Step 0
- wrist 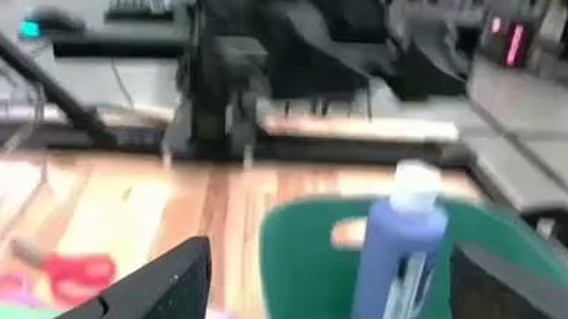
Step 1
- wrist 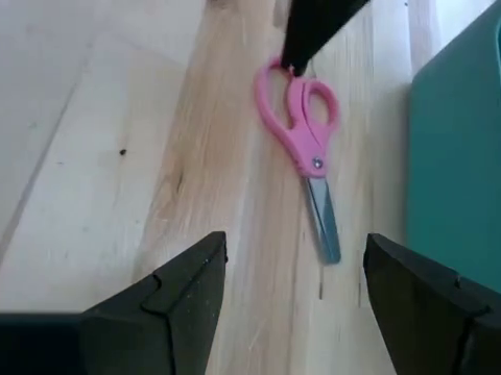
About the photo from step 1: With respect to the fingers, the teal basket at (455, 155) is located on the right.
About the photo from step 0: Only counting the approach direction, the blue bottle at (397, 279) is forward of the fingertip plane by 16 cm.
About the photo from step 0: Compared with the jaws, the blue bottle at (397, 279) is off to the right.
